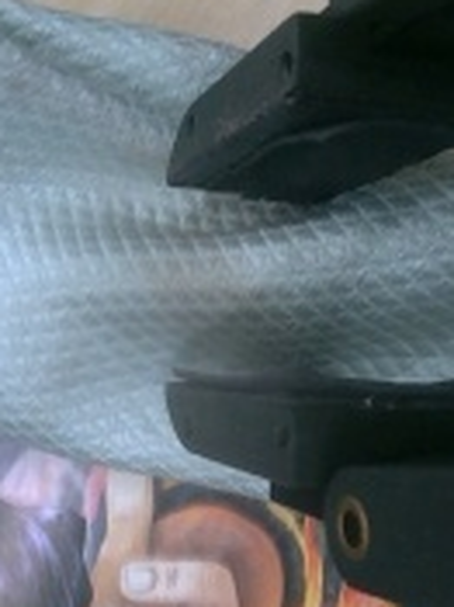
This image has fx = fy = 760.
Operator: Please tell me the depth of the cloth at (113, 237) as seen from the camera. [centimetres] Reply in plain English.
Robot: In camera coordinates, the cloth at (113, 237) has a depth of 9.5 cm.
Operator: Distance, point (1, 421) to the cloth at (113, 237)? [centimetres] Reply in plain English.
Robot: The distance of point (1, 421) from the cloth at (113, 237) is about 3.2 cm.
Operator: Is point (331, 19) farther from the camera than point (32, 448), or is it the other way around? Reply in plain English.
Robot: Of point (331, 19) and point (32, 448), the more distant from the viewpoint is point (32, 448).
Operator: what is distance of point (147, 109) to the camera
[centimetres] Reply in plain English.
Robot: Point (147, 109) lies at roughly 10.1 cm from the camera.
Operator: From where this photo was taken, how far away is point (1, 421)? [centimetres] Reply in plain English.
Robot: Point (1, 421) sits 10.4 cm from the camera.
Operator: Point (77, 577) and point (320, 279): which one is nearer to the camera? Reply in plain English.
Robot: Between point (77, 577) and point (320, 279), the one more in the foreground is point (320, 279).
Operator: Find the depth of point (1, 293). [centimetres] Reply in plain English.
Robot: The estimated depth of point (1, 293) from the camera is 9.8 cm.
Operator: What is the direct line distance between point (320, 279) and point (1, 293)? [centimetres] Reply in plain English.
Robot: The segment joining point (320, 279) and point (1, 293) has a length of 4.1 cm.
